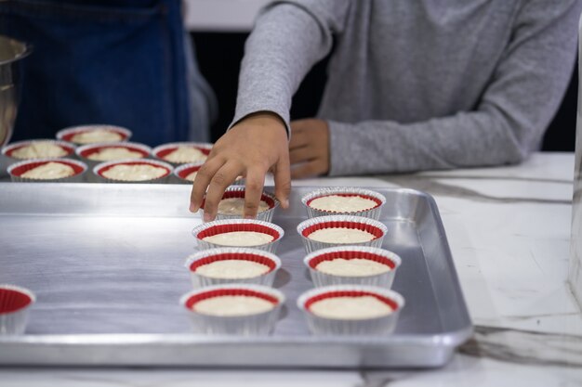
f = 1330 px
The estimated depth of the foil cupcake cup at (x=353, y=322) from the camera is 88.7 cm.
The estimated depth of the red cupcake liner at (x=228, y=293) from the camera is 94.3 cm.
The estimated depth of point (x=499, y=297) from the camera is 99.4 cm.
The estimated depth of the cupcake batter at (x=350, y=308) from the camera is 92.0 cm.
